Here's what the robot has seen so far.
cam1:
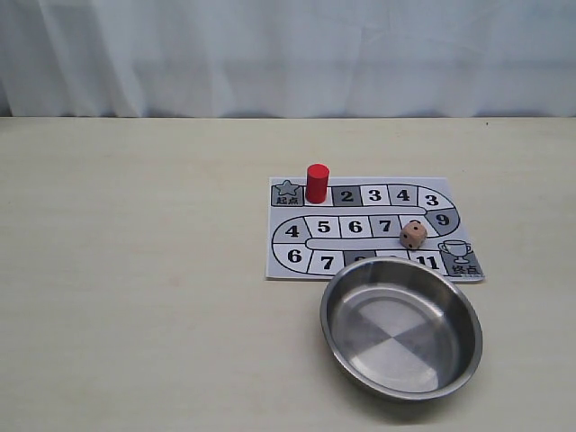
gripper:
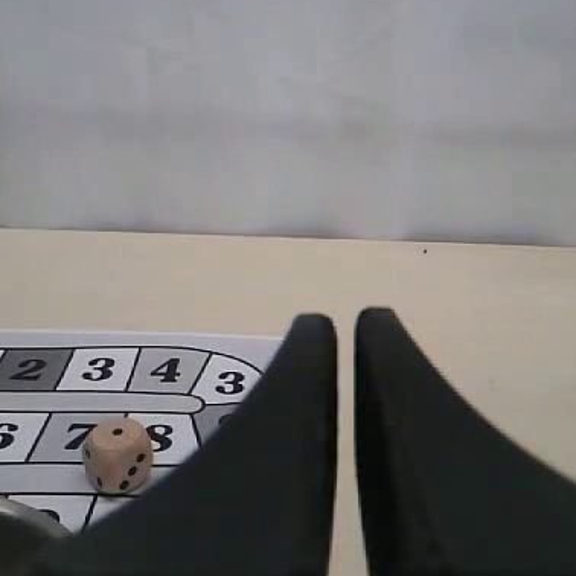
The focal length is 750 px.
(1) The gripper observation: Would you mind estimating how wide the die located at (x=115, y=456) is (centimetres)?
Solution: 3.7
